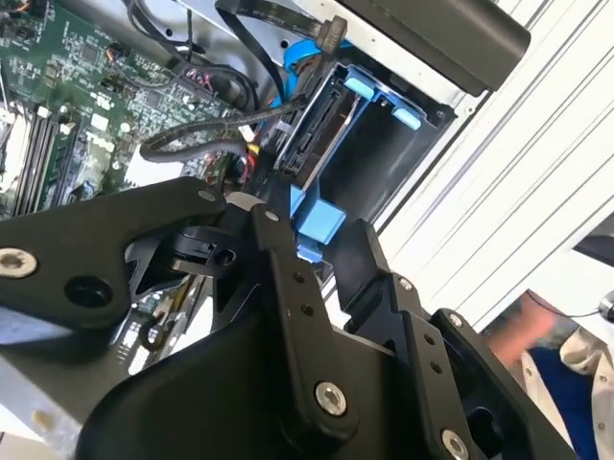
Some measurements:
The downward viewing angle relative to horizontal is 59°.
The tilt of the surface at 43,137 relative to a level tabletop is 23°.
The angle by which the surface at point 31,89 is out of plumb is 87°.
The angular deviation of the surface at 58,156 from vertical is 10°.
